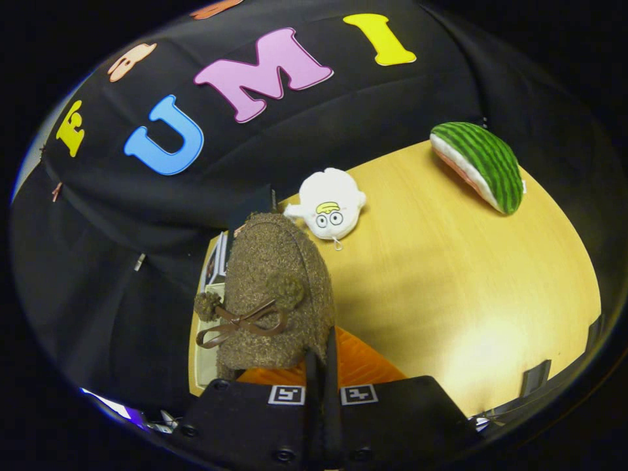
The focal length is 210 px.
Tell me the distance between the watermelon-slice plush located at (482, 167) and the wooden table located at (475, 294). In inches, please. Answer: 10.6 inches
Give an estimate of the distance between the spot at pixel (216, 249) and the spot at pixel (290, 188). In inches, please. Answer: 15.1 inches
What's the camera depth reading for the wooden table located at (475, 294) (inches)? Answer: 10.9 inches
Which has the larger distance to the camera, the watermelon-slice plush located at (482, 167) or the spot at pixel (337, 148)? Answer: The spot at pixel (337, 148)
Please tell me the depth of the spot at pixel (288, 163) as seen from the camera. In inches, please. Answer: 28.5 inches
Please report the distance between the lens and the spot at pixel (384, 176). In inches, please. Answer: 21.9 inches
